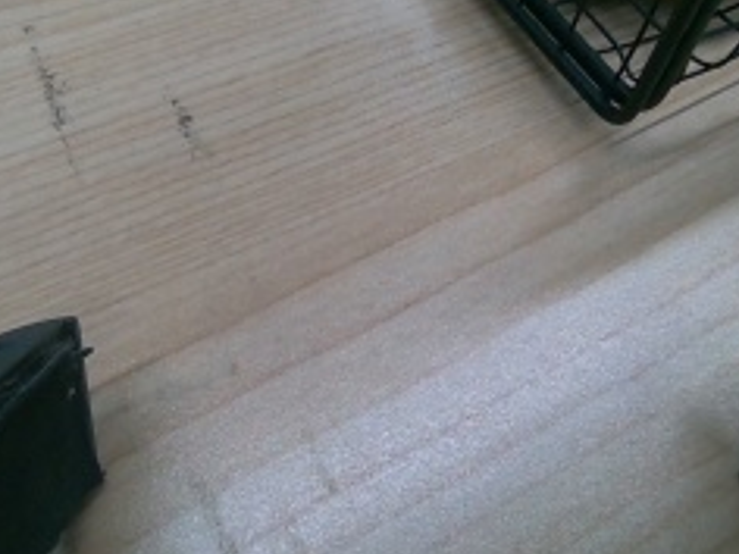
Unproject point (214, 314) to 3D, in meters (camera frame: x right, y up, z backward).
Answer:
(-0.025, -0.006, -0.107)

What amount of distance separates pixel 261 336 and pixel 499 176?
1.99 inches

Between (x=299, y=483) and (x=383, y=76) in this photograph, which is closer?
(x=299, y=483)

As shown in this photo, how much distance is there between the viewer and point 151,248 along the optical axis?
0.368ft

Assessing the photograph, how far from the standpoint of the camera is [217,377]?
10.2cm

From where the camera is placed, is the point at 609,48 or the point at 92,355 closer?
the point at 92,355

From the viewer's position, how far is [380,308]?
108 mm

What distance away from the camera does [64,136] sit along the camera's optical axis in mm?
123

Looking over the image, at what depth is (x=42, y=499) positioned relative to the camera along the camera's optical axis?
0.237 ft

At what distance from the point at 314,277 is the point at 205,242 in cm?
2.0

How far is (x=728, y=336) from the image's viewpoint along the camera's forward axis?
107 millimetres

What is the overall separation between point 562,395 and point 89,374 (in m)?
0.07

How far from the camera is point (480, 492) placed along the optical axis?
0.10 meters

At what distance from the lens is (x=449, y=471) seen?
96 millimetres

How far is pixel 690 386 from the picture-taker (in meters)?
0.10

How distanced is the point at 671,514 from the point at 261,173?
0.08 m

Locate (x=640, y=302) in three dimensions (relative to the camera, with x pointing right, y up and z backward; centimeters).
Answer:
(4.3, -0.4, -11.0)

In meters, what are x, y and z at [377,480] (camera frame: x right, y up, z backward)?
(0.001, -0.029, -0.095)

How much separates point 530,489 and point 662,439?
21mm

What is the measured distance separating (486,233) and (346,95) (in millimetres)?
39
